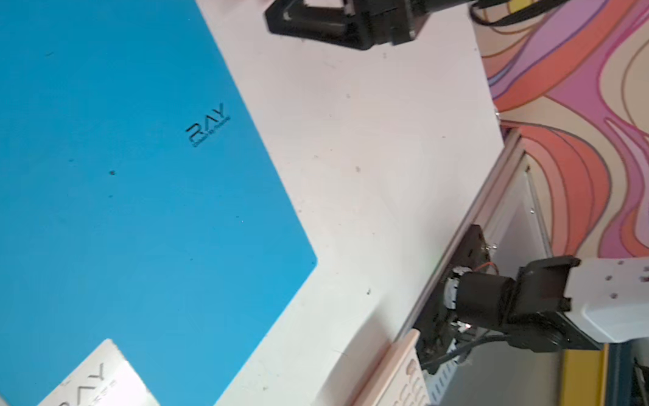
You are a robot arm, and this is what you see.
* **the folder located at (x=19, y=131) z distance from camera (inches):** 7.5
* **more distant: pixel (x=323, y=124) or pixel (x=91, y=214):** pixel (x=323, y=124)
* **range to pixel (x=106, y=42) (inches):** 9.1
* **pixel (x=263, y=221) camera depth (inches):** 13.1
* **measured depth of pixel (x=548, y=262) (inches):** 19.7
